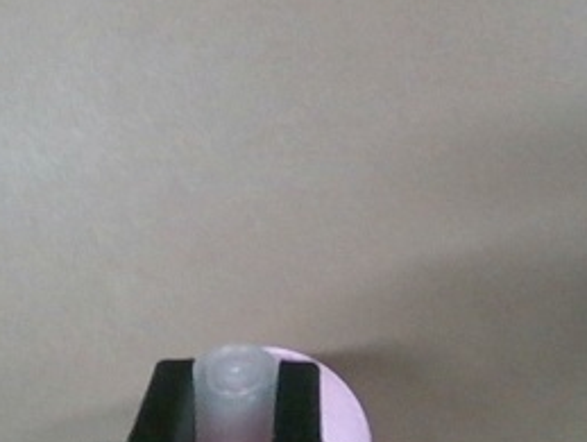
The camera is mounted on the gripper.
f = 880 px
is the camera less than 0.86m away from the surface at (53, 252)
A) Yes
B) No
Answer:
A
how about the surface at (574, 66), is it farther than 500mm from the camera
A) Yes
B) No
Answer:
B
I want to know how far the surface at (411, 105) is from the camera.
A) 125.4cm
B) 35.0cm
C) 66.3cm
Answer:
B
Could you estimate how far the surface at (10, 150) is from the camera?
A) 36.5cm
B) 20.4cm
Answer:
A
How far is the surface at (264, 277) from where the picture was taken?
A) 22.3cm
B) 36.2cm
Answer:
B
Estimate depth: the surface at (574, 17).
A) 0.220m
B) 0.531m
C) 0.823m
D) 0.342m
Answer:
D
